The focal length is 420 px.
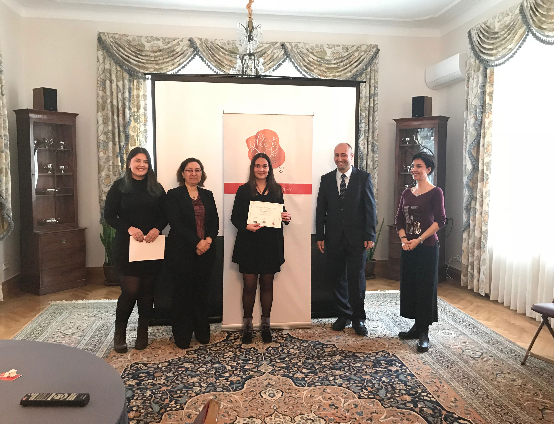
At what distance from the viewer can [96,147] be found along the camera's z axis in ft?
17.7

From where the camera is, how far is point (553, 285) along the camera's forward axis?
3.74 metres

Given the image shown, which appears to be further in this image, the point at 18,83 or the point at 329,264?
the point at 18,83

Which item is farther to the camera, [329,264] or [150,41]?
[150,41]

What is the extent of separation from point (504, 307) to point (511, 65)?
2.50 m

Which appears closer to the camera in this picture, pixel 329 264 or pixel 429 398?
pixel 429 398

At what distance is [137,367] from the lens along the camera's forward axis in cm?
295

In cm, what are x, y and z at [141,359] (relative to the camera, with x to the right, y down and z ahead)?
(-100, 108, 309)

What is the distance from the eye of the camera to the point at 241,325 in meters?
3.66

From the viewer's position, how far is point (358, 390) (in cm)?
264

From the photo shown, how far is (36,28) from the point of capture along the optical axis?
5.21 meters

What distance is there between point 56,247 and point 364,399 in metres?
3.97

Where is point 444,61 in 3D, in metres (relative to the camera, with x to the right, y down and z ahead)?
(2.15, -1.93, 5.41)

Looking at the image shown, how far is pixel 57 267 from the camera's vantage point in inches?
193

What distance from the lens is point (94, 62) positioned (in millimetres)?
5305

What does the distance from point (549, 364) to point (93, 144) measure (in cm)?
529

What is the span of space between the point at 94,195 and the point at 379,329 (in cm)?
392

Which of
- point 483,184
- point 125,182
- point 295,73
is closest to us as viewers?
point 125,182

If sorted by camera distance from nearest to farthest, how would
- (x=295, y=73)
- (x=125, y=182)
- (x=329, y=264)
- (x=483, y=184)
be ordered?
(x=125, y=182) < (x=329, y=264) < (x=483, y=184) < (x=295, y=73)

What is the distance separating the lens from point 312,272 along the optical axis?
3.95m

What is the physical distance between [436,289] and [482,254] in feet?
5.49

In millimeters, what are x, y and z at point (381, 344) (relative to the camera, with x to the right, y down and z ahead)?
(840, 1065, 3396)

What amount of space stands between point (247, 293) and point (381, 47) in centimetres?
415
